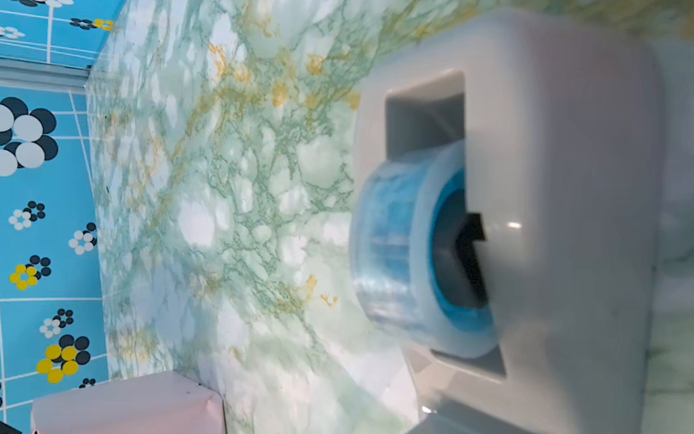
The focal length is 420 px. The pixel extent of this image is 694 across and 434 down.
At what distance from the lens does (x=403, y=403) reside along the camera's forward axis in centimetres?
17.3

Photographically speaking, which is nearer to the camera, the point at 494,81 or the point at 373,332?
the point at 494,81

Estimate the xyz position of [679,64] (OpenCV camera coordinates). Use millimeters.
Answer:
(74, -32, 104)

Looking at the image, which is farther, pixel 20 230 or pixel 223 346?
pixel 20 230

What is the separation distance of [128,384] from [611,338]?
393 millimetres

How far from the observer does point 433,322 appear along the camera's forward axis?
0.087 metres

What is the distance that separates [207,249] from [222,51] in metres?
0.140

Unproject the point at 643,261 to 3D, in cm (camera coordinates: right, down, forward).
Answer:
(6.8, 1.0, 10.4)

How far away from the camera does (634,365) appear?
10.5 cm

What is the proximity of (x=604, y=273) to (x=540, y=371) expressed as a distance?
0.078ft

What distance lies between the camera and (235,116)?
0.276m

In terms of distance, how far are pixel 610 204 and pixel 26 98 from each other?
3.206 ft

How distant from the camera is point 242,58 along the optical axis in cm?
26.6

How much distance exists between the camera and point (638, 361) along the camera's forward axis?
106 mm

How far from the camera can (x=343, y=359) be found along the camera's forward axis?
0.660ft

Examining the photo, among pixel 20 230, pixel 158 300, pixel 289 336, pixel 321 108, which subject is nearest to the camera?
pixel 321 108

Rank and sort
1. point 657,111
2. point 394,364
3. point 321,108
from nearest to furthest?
point 657,111 < point 394,364 < point 321,108

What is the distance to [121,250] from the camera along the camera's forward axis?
1.953ft

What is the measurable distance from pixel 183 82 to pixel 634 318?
1.132 ft

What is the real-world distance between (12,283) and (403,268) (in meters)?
0.935

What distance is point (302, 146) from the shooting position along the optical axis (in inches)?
8.64

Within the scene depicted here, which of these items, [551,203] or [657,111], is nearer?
[551,203]

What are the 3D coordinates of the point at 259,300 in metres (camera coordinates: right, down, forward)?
(-0.056, 0.051, 0.264)
